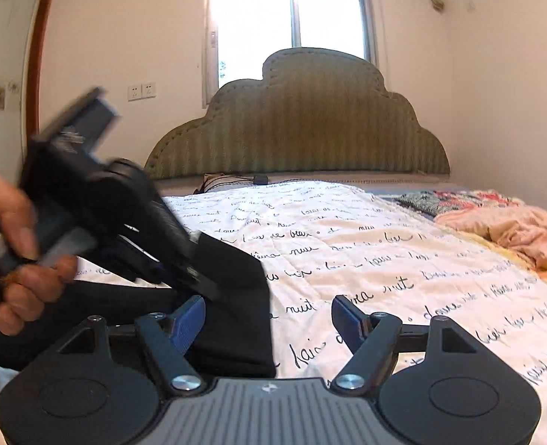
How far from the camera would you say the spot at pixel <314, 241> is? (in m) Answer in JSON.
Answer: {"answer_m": 0.419}
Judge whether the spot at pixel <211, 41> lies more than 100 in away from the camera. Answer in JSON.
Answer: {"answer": false}
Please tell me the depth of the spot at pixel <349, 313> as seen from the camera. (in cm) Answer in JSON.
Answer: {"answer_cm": 10.5}
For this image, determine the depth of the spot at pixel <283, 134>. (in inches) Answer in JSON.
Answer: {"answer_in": 61.0}
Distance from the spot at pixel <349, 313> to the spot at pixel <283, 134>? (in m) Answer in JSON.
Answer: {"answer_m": 1.544}
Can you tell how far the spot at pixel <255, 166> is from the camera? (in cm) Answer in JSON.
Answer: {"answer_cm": 156.2}
